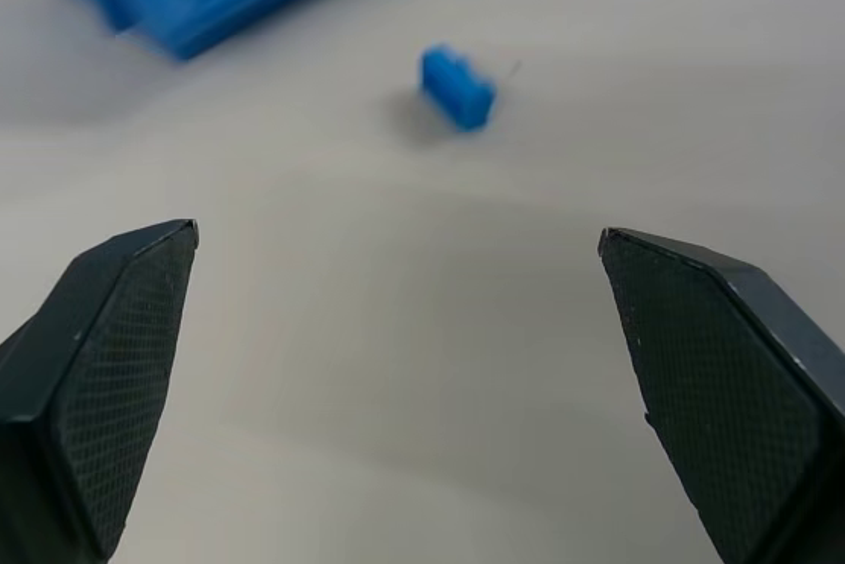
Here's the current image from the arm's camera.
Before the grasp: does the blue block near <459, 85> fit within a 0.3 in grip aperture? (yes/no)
no

